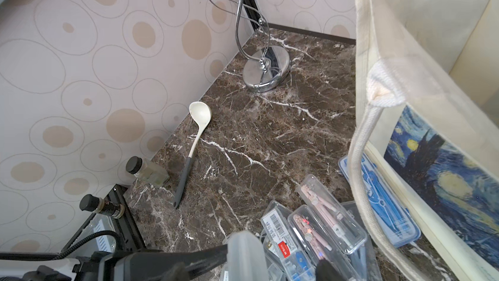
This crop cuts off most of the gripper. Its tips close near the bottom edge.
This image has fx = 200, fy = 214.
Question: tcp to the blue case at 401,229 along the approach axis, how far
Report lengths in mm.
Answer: Approximately 166 mm

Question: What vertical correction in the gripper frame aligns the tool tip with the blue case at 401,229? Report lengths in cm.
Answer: 13.9 cm down

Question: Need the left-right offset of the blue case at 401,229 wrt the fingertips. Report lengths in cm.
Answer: 22.8 cm right

